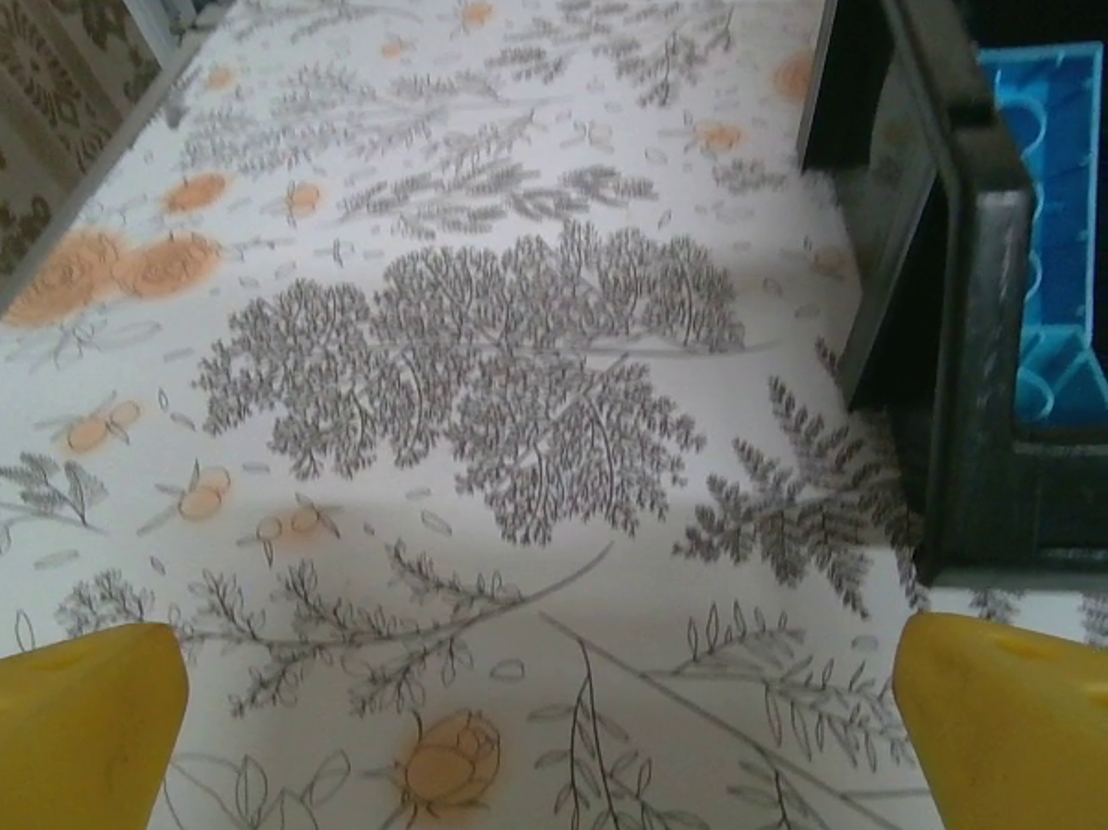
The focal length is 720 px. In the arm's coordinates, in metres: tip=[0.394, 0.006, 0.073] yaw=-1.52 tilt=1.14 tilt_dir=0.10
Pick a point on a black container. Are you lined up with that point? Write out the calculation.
Black container: pixel (1003, 517)
Spot straight below the gripper: (574, 754)
Gap right in the image ≈ 0.078 m
Gap up in the image ≈ 0.027 m
Image right, in the arm's axes = (cos(yaw), sin(yaw)) = (cos(-1.52), sin(-1.52)) = (0.051, -0.999)
Image up, in the arm's axes = (-sin(yaw), cos(yaw)) = (0.999, 0.051)
Move = gap right * image right + gap up * image up = 0.078 * (0.051, -0.999) + 0.027 * (0.999, 0.051) = (0.031, -0.077) m
New position = tip + move = (0.394, 0.006) + (0.031, -0.077) = (0.425, -0.071) m
Length of the move = sqrt(0.031^2 + (-0.077)^2) = 0.083 m
Lined up (within 0.02 m)? 0.083 >= 0.02, so no
